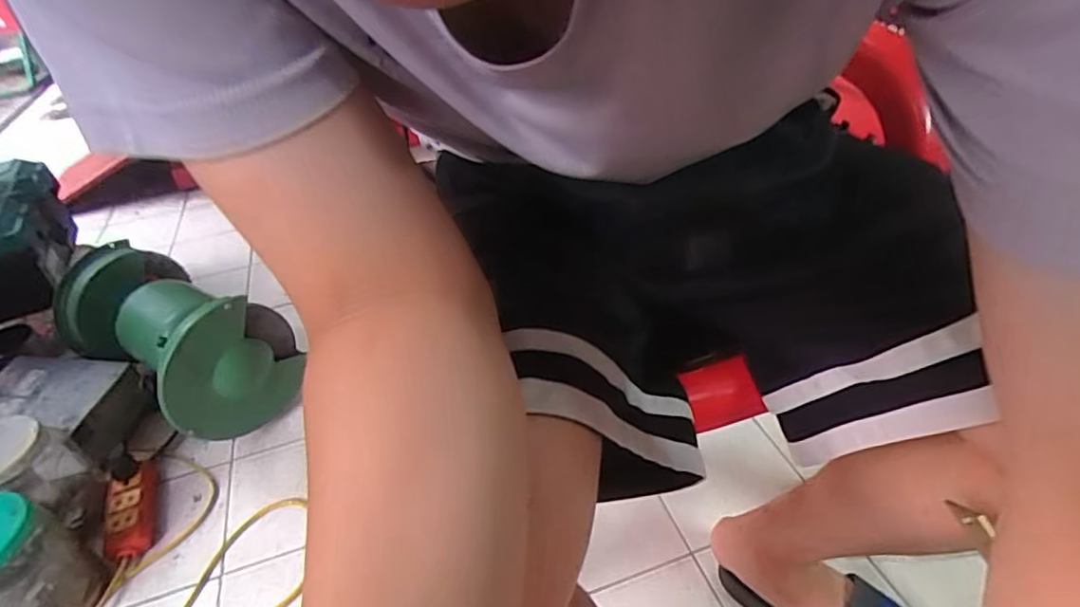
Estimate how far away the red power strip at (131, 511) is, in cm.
86.1
